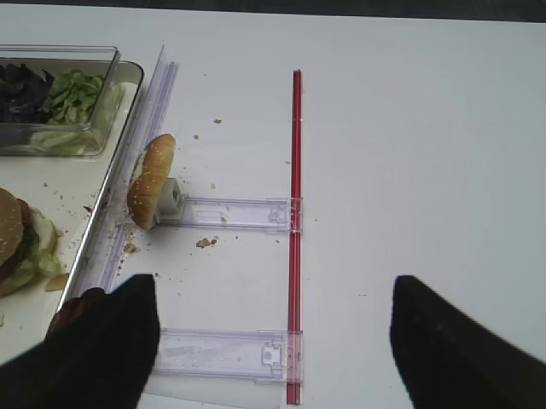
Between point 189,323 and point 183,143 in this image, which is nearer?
point 189,323

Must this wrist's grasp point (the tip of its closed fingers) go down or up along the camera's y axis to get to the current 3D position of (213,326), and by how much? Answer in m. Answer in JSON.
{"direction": "down", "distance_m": 0.078}

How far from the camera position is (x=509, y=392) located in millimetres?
65

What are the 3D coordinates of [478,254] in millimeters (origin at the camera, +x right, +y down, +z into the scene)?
(188, 58, 389)

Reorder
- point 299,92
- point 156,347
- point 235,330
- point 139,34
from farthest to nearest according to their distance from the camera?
point 139,34 → point 299,92 → point 235,330 → point 156,347

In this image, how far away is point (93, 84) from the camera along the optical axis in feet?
1.577

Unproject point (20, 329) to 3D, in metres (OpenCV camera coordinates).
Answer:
(-0.205, 0.111, 0.337)

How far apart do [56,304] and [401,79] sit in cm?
46.2

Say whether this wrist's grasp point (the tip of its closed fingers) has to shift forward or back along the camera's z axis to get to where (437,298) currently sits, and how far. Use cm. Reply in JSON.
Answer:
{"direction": "back", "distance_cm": 1.8}

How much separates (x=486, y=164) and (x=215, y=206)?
29.6cm

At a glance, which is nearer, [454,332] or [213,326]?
[454,332]

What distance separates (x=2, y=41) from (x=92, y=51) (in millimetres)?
190

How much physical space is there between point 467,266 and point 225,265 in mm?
219

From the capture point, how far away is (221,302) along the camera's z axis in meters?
0.356

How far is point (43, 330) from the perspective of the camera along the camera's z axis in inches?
13.27

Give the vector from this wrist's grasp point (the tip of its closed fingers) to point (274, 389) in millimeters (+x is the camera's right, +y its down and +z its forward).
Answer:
(-1, 116, 196)

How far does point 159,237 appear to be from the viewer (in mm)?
394

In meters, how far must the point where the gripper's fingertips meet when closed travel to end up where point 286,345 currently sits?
0.234

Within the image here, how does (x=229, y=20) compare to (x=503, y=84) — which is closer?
(x=503, y=84)

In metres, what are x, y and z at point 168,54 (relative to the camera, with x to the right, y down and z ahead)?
(-0.144, -0.185, 0.566)

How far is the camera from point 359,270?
377mm

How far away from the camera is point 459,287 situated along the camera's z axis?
1.211 feet

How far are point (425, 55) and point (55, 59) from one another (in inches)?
18.45

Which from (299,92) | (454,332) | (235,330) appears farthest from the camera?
(299,92)

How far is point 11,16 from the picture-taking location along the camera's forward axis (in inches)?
24.25

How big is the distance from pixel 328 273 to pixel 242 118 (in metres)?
0.217

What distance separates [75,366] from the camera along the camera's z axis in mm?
75
